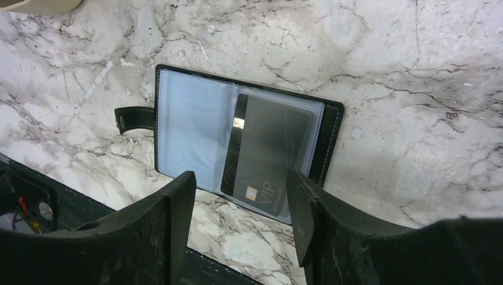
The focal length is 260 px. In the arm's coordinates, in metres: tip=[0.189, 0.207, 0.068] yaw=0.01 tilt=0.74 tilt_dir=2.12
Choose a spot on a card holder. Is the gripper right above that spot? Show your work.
Card holder: pixel (243, 132)
Spot straight below the gripper: (270, 154)
Gap right in the image ≈ -0.022 m
Gap up in the image ≈ 0.015 m
Image right, in the arm's axes = (cos(yaw), sin(yaw)) = (cos(0.01), sin(0.01)) = (1.000, 0.010)
Image up, in the arm's axes = (-sin(yaw), cos(yaw)) = (-0.010, 1.000)
Move = gap right × image right + gap up × image up = -0.022 × (1.000, 0.010) + 0.015 × (-0.010, 1.000) = (-0.022, 0.015) m
Target = tip + move = (0.189, 0.207) + (-0.022, 0.015) = (0.167, 0.222) m
Length of the move = √((-0.022)² + 0.015²) = 0.027 m
Lined up (within 0.02 m)? 0.027 ≥ 0.02, so no
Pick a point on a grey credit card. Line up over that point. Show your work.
Grey credit card: pixel (267, 133)
Spot straight below the gripper: (270, 154)
Gap right in the image ≈ -0.002 m
Gap up in the image ≈ 0.016 m
Image right, in the arm's axes = (cos(yaw), sin(yaw)) = (cos(0.01), sin(0.01)) = (1.000, 0.010)
Image up, in the arm's axes = (-sin(yaw), cos(yaw)) = (-0.010, 1.000)
Move = gap right × image right + gap up × image up = -0.002 × (1.000, 0.010) + 0.016 × (-0.010, 1.000) = (-0.002, 0.016) m
Target = tip + move = (0.189, 0.207) + (-0.002, 0.016) = (0.187, 0.223) m
Length of the move = √((-0.002)² + 0.016²) = 0.016 m
Lined up already (within 0.02 m)? 0.016 < 0.02, so yes
